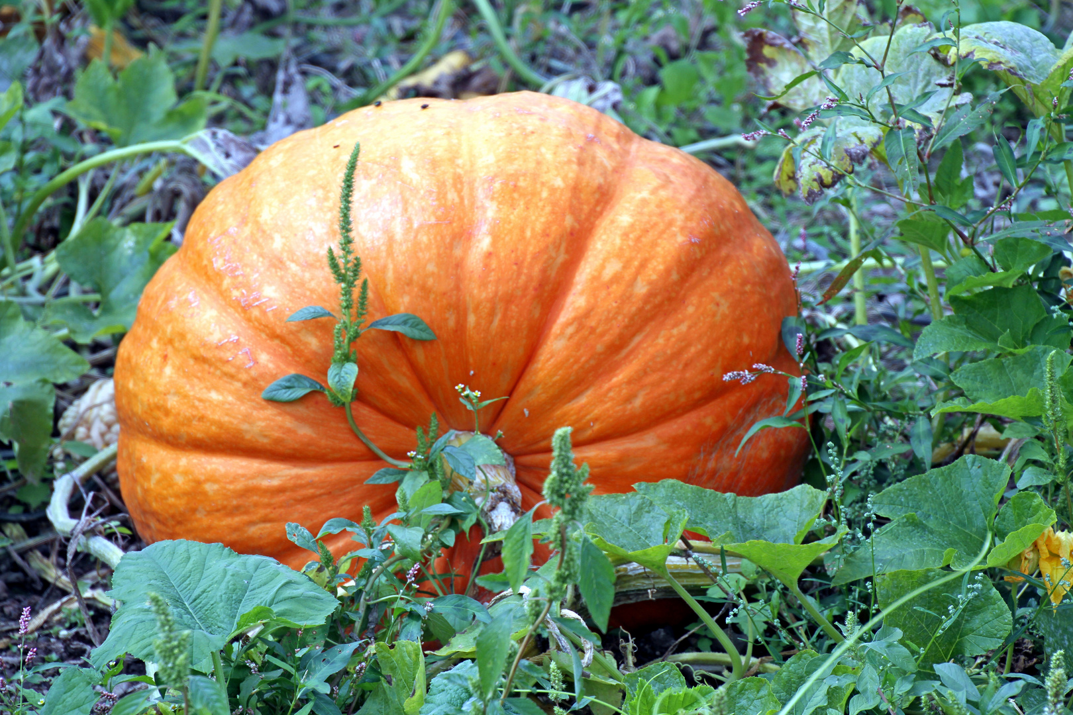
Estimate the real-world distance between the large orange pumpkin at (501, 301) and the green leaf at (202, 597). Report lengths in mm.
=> 354 millimeters.
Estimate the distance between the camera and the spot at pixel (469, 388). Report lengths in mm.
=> 1210 millimeters.
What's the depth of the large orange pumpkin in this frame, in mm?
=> 1180 millimeters.
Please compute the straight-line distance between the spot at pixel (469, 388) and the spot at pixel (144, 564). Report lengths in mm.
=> 323 millimeters.
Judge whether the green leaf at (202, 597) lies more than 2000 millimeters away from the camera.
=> No.
